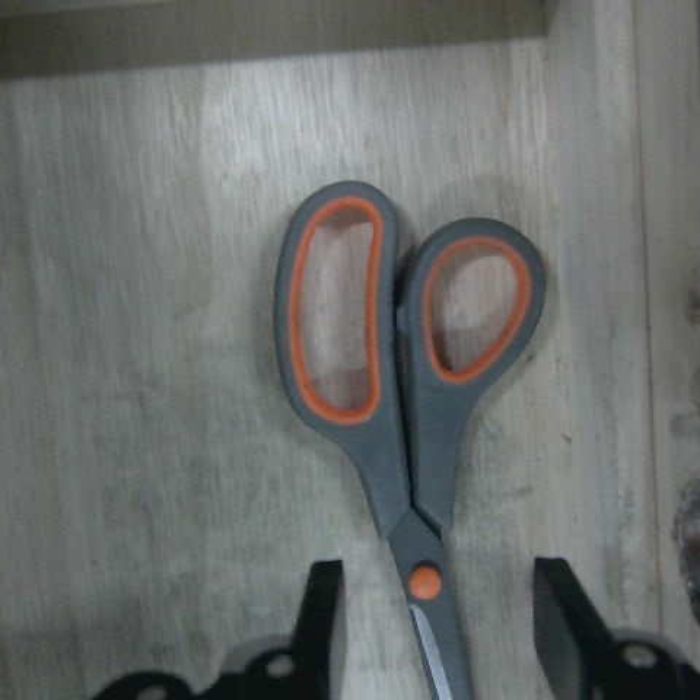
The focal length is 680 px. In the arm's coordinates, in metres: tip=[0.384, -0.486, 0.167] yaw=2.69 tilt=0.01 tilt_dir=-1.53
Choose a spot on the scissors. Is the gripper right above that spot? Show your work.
Scissors: at (409, 379)
Going straight down, the gripper lands at: (429, 530)
Offset right in the image: about -0.005 m
Offset up in the image: about 0.047 m
Image right, in the arm's axes = (cos(yaw), sin(yaw)) = (cos(2.69), sin(2.69)) = (-0.900, 0.436)
Image up, in the arm's axes = (-sin(yaw), cos(yaw)) = (-0.436, -0.900)
Move = offset right * image right + offset up * image up = -0.005 * (-0.900, 0.436) + 0.047 * (-0.436, -0.900) = (-0.016, -0.044) m
New position = tip + move = (0.384, -0.486) + (-0.016, -0.044) = (0.368, -0.530) m
Distance to move = sqrt((-0.016)^2 + (-0.044)^2) = 0.047 m
Lined up (within 0.02 m)? 0.047 >= 0.02, so no
